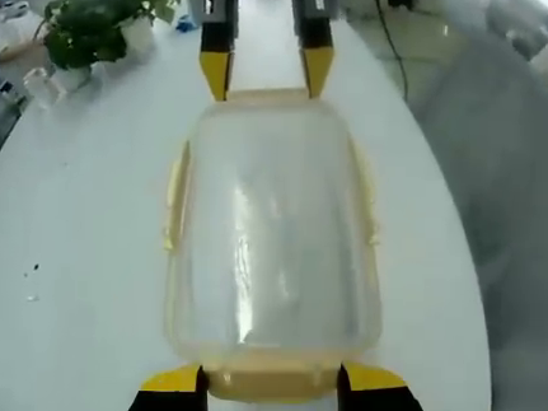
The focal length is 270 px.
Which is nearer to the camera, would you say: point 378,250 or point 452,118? Point 378,250
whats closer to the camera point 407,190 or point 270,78 Point 407,190
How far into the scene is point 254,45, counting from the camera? Approximately 0.495 m
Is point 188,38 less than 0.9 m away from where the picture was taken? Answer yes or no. Yes
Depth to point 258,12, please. Approximately 0.624 m
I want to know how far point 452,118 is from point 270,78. Approximately 0.289 m
